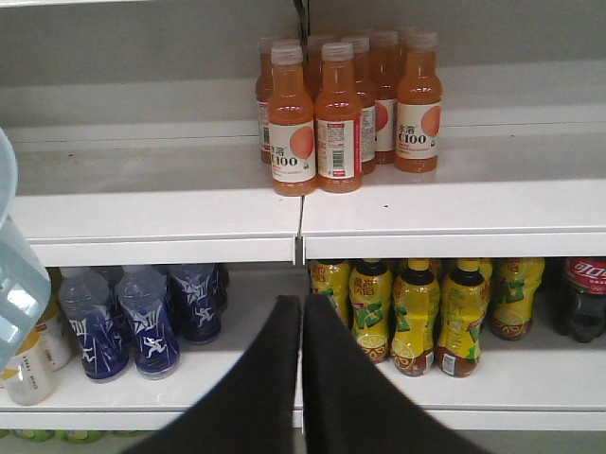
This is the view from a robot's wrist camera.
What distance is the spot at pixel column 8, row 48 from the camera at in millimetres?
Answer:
830
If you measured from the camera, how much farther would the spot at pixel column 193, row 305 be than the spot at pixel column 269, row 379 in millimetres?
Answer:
727
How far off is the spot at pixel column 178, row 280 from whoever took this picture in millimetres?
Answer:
775
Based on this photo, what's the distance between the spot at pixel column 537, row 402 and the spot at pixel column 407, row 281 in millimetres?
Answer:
260
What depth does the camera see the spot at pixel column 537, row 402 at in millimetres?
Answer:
687
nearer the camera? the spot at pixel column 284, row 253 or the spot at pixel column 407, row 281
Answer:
spot at pixel column 284, row 253
